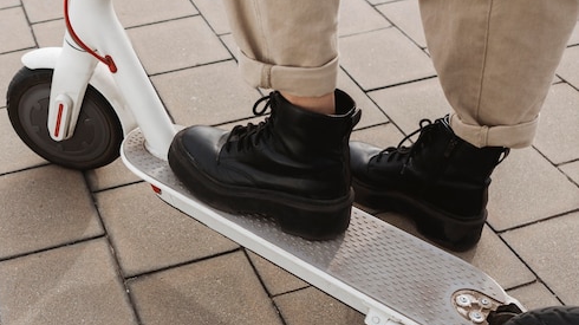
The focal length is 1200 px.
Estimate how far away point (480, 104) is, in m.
1.746
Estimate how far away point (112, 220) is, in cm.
201.3
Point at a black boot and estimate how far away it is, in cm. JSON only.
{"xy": [274, 167], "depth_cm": 173.1}
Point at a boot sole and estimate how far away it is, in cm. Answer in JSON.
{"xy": [267, 203], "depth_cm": 175.8}
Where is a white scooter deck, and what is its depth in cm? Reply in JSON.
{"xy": [352, 260], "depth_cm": 174.5}
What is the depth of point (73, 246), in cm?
196.7
